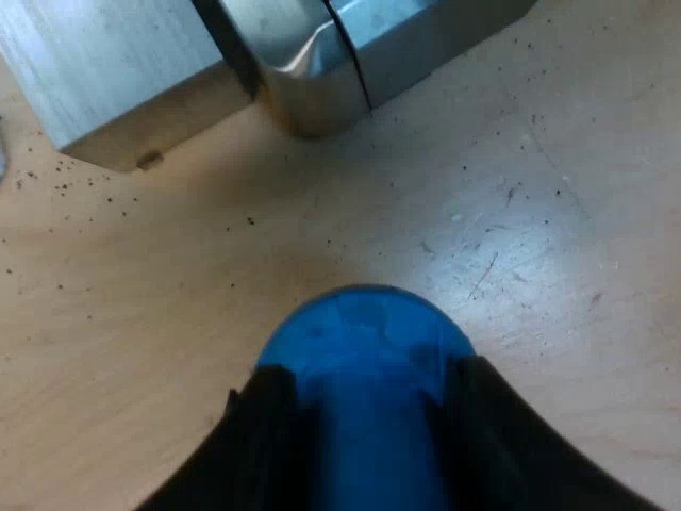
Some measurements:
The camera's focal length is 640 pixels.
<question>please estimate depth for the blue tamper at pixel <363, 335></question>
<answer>11.9 centimetres.</answer>
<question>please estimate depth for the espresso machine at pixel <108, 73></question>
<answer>17.4 centimetres.</answer>
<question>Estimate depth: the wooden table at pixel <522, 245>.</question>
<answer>22.3 centimetres.</answer>
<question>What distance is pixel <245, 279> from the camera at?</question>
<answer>22.4 centimetres.</answer>
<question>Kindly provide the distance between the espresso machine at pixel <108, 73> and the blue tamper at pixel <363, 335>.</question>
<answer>10.8 centimetres.</answer>
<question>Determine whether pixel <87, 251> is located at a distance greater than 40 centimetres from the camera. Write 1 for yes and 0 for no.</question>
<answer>0</answer>
